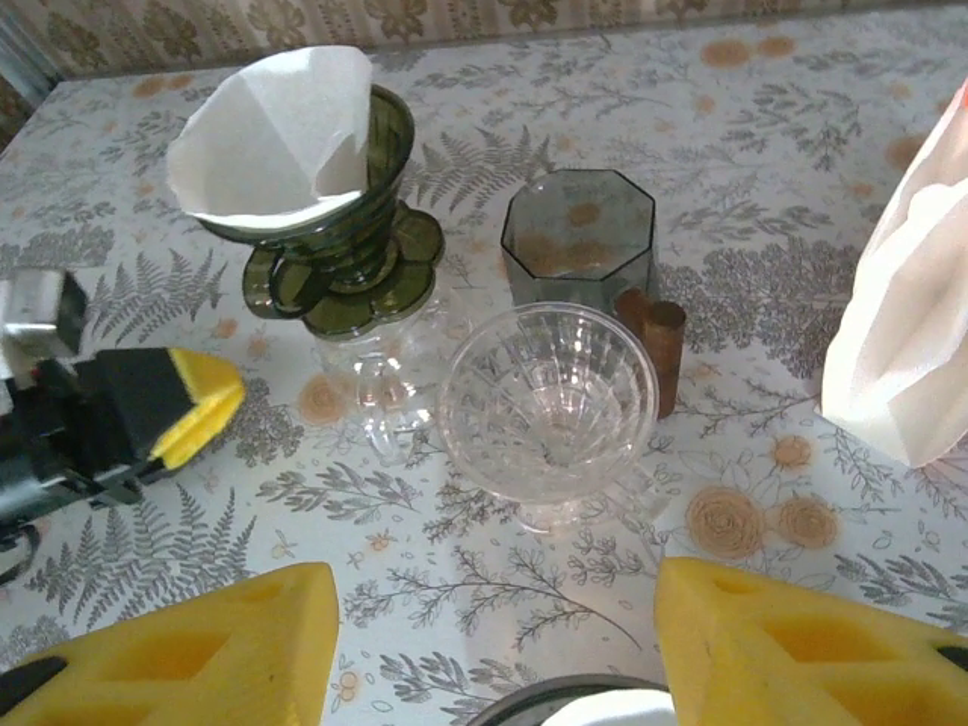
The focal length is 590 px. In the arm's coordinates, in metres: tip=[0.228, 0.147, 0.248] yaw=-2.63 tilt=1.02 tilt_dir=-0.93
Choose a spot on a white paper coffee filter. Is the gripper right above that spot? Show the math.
White paper coffee filter: pixel (269, 155)
Spot straight below the gripper: (596, 684)
Error right in the picture ≈ -0.119 m
Error up in the picture ≈ 0.218 m
Picture right, in the arm's axes = (cos(yaw), sin(yaw)) = (cos(-2.63), sin(-2.63)) = (-0.872, -0.490)
Picture up, in the arm's axes = (-sin(yaw), cos(yaw)) = (0.490, -0.872)
Move = error right × picture right + error up × picture up = -0.119 × (-0.872, -0.490) + 0.218 × (0.490, -0.872) = (0.211, -0.132) m
Target = tip + move = (0.228, 0.147) + (0.211, -0.132) = (0.439, 0.015) m
Distance to move = √(0.211² + (-0.132)²) = 0.249 m
Lined up (within 0.02 m)? 0.249 ≥ 0.02, so no
